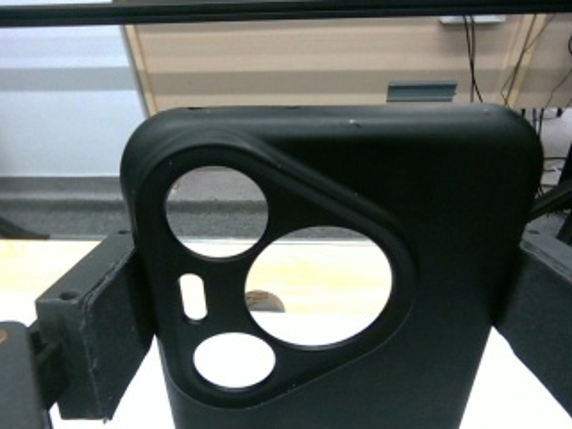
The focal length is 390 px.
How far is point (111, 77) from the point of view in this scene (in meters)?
1.244

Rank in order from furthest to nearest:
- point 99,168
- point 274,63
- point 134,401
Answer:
point 99,168
point 274,63
point 134,401

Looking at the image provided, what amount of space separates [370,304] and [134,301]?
0.265 metres

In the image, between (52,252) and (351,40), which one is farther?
(351,40)

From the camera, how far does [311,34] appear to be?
115.1cm

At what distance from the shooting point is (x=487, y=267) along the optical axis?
0.081m

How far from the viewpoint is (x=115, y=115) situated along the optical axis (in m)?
1.324

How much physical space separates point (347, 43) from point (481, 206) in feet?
3.971

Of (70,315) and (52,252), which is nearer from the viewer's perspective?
(70,315)

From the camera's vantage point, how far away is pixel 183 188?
157.7cm

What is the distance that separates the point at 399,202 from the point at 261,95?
127.8 centimetres

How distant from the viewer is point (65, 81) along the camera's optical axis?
1.251 metres

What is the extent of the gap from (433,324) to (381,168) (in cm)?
3.9

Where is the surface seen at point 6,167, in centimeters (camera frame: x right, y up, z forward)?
(-107.6, 18.2, 149.1)

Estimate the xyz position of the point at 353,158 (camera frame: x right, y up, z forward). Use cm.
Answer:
(1.2, 1.0, 7.1)

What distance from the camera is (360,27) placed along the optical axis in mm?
1130

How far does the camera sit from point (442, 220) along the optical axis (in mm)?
76
